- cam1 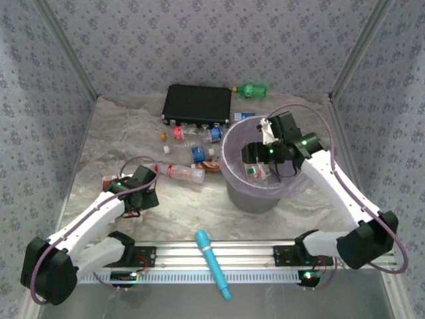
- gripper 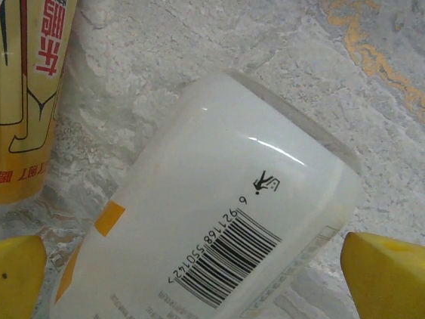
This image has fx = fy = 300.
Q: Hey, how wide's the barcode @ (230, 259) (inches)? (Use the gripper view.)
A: 0.5 inches
